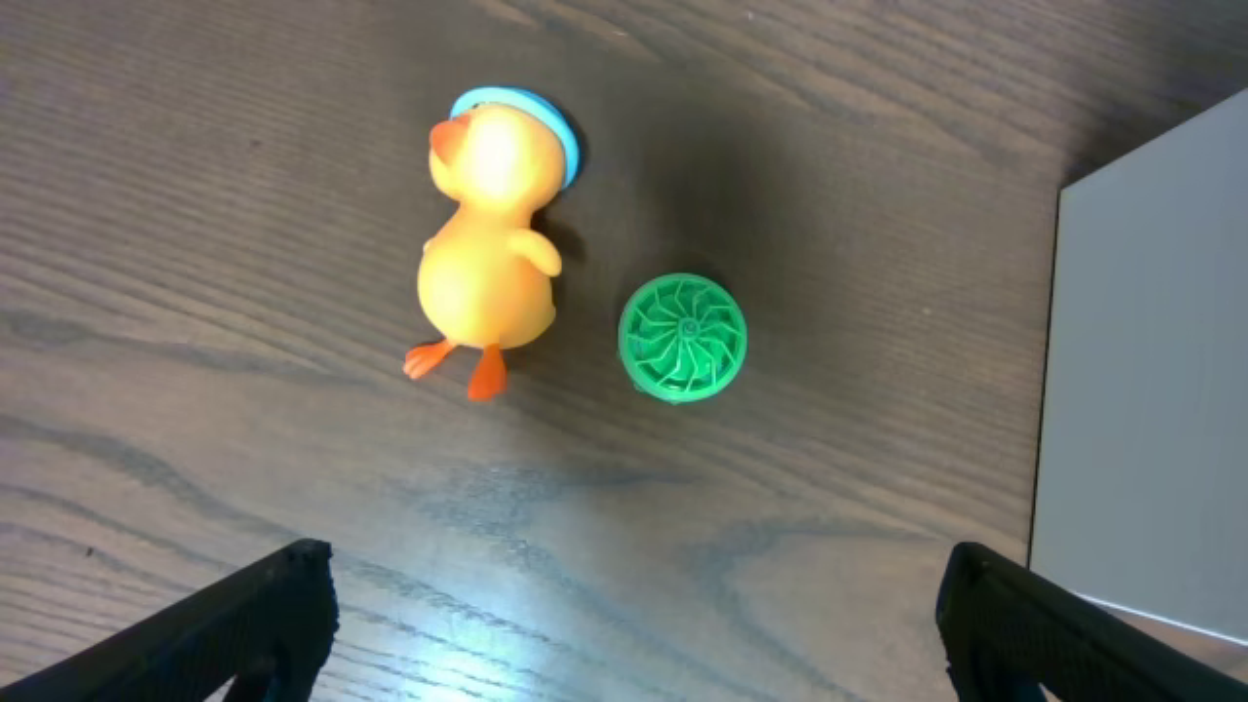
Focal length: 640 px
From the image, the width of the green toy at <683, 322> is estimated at 5.1 centimetres.
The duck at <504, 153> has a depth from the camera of 23.6 centimetres.
